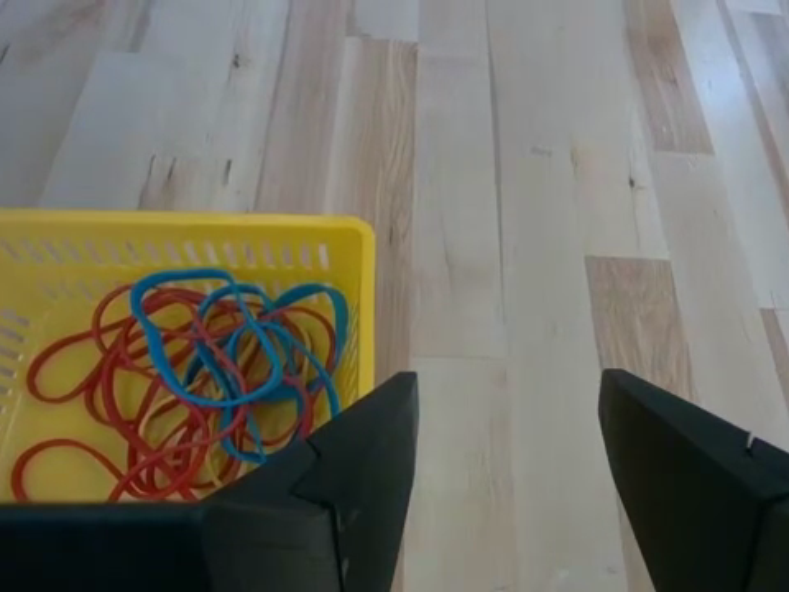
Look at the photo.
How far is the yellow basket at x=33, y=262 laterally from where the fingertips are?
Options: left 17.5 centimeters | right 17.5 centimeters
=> left 17.5 centimeters
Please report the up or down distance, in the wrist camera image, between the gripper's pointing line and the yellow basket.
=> up 0.1 centimeters
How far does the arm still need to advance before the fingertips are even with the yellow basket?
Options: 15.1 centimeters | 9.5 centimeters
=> 9.5 centimeters
